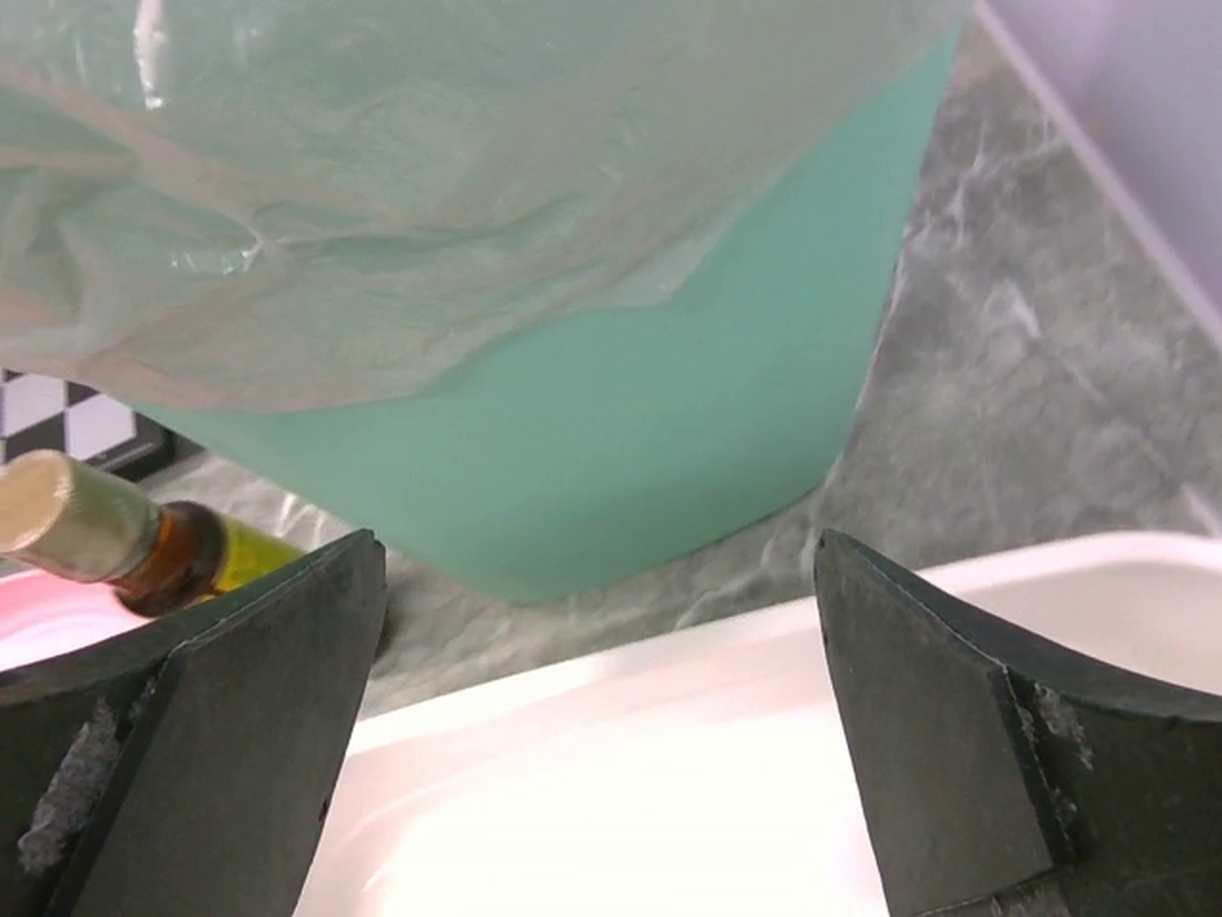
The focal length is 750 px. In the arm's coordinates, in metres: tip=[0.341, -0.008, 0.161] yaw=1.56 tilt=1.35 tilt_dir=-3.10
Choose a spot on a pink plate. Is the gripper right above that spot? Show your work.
Pink plate: pixel (52, 616)
Going straight down, the gripper lands at: (665, 631)
Error right in the picture ≈ -0.304 m
Error up in the picture ≈ 0.038 m
Picture right, in the arm's axes = (cos(yaw), sin(yaw)) = (cos(1.56), sin(1.56)) = (0.011, 1.000)
Picture up, in the arm's axes = (-sin(yaw), cos(yaw)) = (-1.000, 0.011)
Move = error right × picture right + error up × picture up = -0.304 × (0.011, 1.000) + 0.038 × (-1.000, 0.011) = (-0.041, -0.304) m
Goal = tip + move = (0.341, -0.008) + (-0.041, -0.304) = (0.300, -0.312) m
Length of the move = √((-0.041)² + (-0.304)²) = 0.307 m
Lined up (within 0.02 m)? 0.307 ≥ 0.02, so no
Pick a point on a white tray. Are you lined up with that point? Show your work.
White tray: pixel (669, 774)
Going straight down, the gripper lands at: (665, 631)
Error right in the picture ≈ -0.014 m
Error up in the picture ≈ -0.032 m
Picture right, in the arm's axes = (cos(yaw), sin(yaw)) = (cos(1.56), sin(1.56)) = (0.011, 1.000)
Picture up, in the arm's axes = (-sin(yaw), cos(yaw)) = (-1.000, 0.011)
Move = error right × picture right + error up × picture up = -0.014 × (0.011, 1.000) + (-0.032) × (-1.000, 0.011) = (0.032, -0.014) m
Goal = tip + move = (0.341, -0.008) + (0.032, -0.014) = (0.373, -0.022) m
Length of the move = √(0.032² + (-0.014)²) = 0.035 m
Lined up (within 0.02 m)? 0.035 ≥ 0.02, so no
